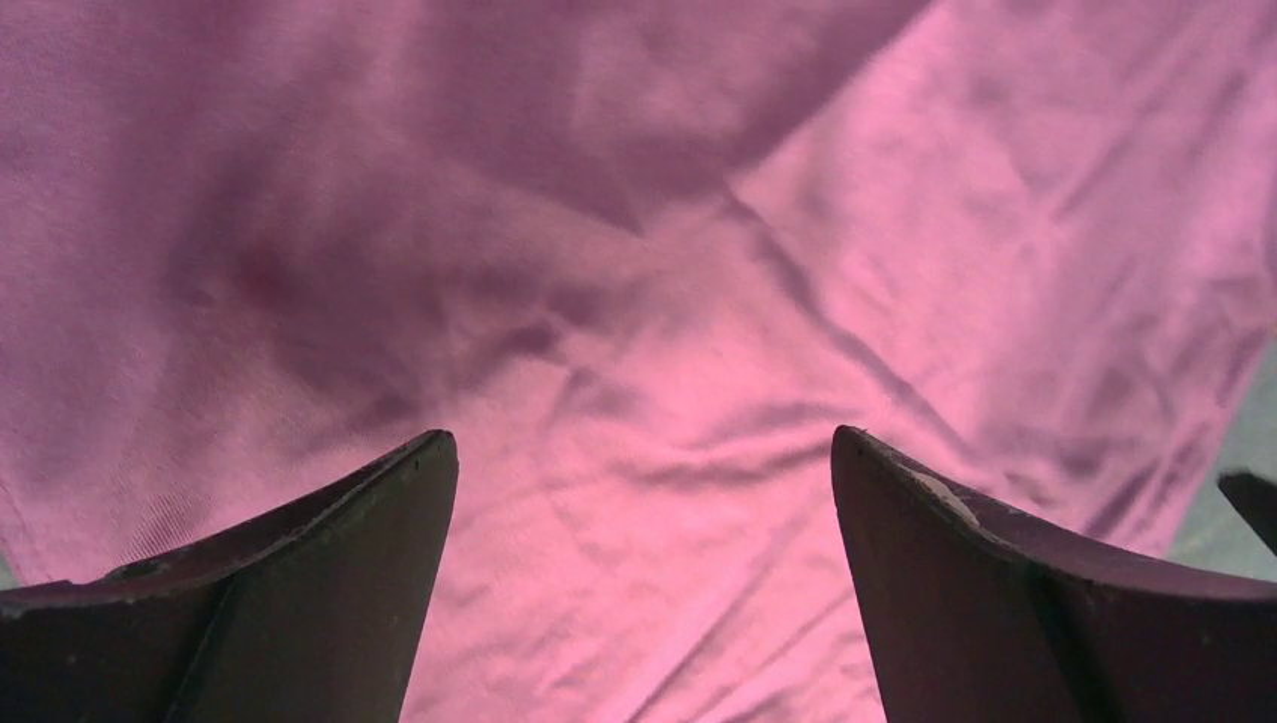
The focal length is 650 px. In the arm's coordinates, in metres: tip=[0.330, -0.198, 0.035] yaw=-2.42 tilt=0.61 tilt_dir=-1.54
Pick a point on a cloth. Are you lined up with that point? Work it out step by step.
Cloth: at (631, 237)
Spot straight below the gripper: (598, 394)
Error right in the image ≈ 0.009 m
Error up in the image ≈ 0.041 m
Image right, in the arm's axes = (cos(yaw), sin(yaw)) = (cos(-2.42), sin(-2.42)) = (-0.751, -0.661)
Image up, in the arm's axes = (-sin(yaw), cos(yaw)) = (0.661, -0.751)
Move = error right * image right + error up * image up = 0.009 * (-0.751, -0.661) + 0.041 * (0.661, -0.751) = (0.020, -0.037) m
Goal = tip + move = (0.330, -0.198) + (0.020, -0.037) = (0.350, -0.235) m
Length of the move = sqrt(0.020^2 + (-0.037)^2) = 0.042 m
Lined up (within 0.02 m)? 0.042 >= 0.02, so no
